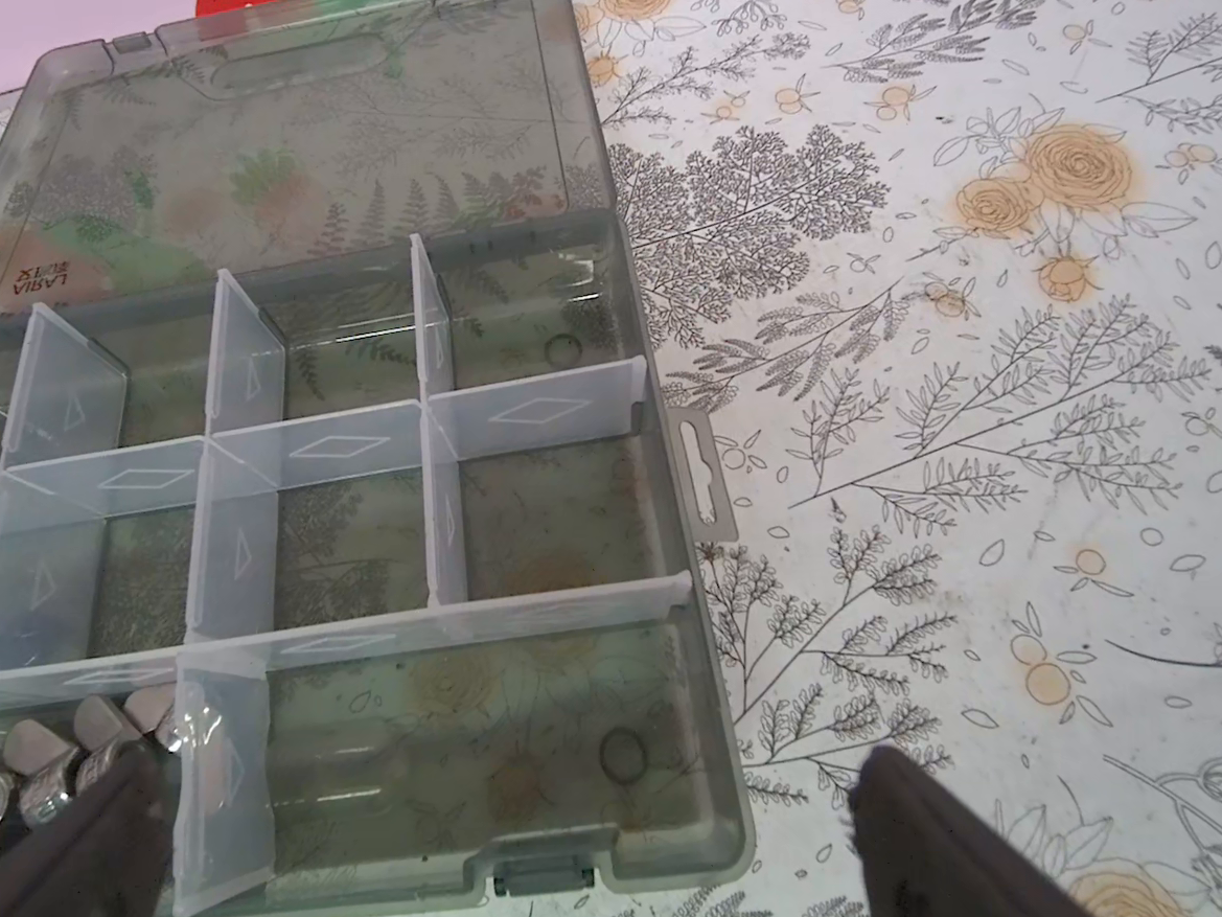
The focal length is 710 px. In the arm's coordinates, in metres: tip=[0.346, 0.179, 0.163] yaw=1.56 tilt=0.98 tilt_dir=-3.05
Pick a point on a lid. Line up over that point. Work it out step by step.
Lid: pixel (302, 106)
Going straight down, the gripper lands at: (580, 800)
Gap right in the picture ≈ -0.129 m
Gap up in the picture ≈ 0.307 m
Picture right, in the arm's axes = (cos(yaw), sin(yaw)) = (cos(1.56), sin(1.56)) = (0.011, 1.000)
Picture up, in the arm's axes = (-sin(yaw), cos(yaw)) = (-1.000, 0.011)
Move = gap right × picture right + gap up × picture up = -0.129 × (0.011, 1.000) + 0.307 × (-1.000, 0.011) = (-0.308, -0.126) m
Goal = tip + move = (0.346, 0.179) + (-0.308, -0.126) = (0.038, 0.053) m
Length of the move = √((-0.308)² + (-0.126)²) = 0.333 m
Already lined up (within 0.02 m)? 0.333 ≥ 0.02, so no
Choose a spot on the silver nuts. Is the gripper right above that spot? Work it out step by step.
Silver nuts: pixel (46, 785)
Going straight down, the gripper lands at: (580, 800)
Gap right in the picture ≈ -0.173 m
Gap up in the picture ≈ 0.005 m
Picture right, in the arm's axes = (cos(yaw), sin(yaw)) = (cos(1.56), sin(1.56)) = (0.011, 1.000)
Picture up, in the arm's axes = (-sin(yaw), cos(yaw)) = (-1.000, 0.011)
Move = gap right × picture right + gap up × picture up = -0.173 × (0.011, 1.000) + 0.005 × (-1.000, 0.011) = (-0.007, -0.173) m
Goal = tip + move = (0.346, 0.179) + (-0.007, -0.173) = (0.339, 0.006) m
Length of the move = √((-0.007)² + (-0.173)²) = 0.173 m
Lined up (within 0.02 m)? 0.173 ≥ 0.02, so no
